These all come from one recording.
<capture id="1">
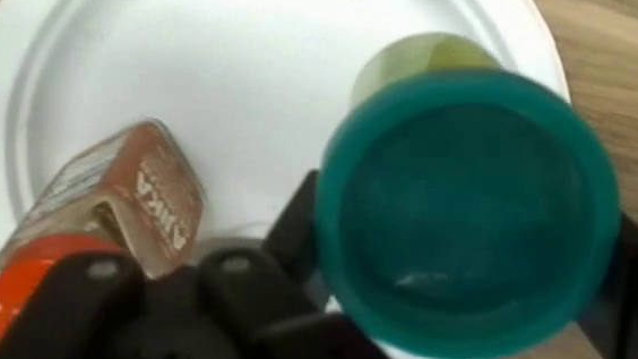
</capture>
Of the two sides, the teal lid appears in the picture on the right.
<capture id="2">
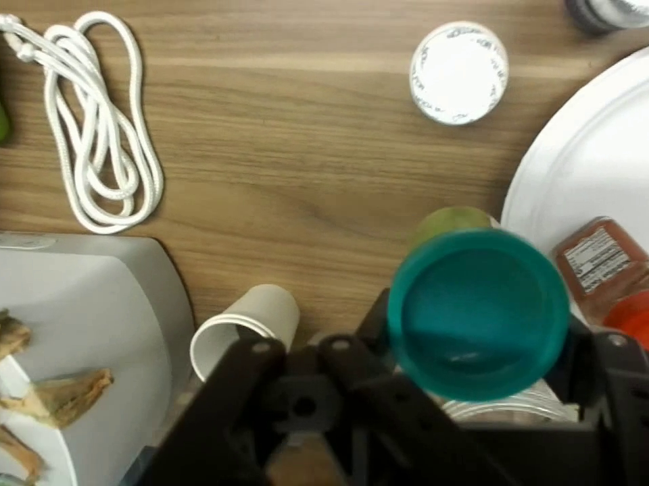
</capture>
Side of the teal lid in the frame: right.
